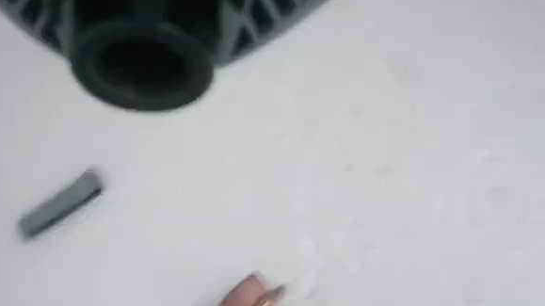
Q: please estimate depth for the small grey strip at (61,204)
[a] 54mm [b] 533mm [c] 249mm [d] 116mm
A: c
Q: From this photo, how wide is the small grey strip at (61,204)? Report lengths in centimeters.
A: 1.4cm.
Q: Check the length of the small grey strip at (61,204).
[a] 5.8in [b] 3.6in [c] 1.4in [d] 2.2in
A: d
